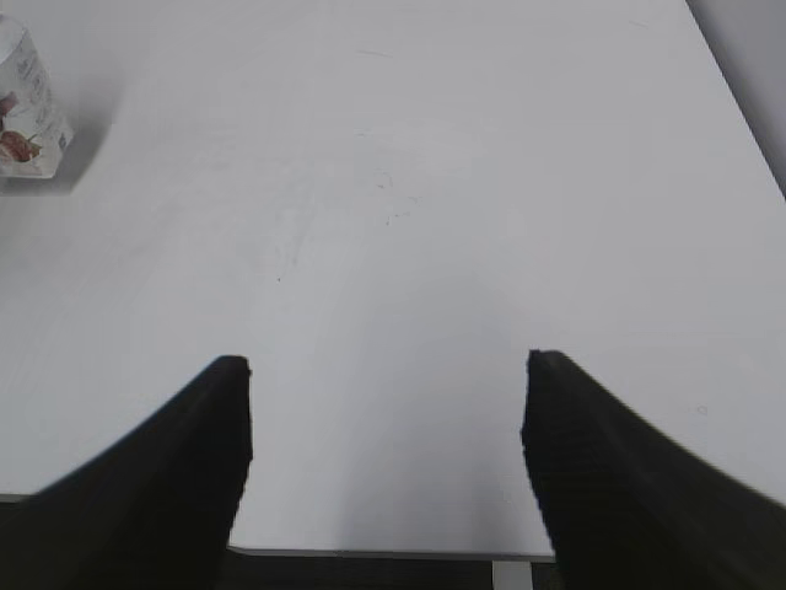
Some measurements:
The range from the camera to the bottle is 40.7cm.
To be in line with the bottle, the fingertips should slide 23.0cm left.
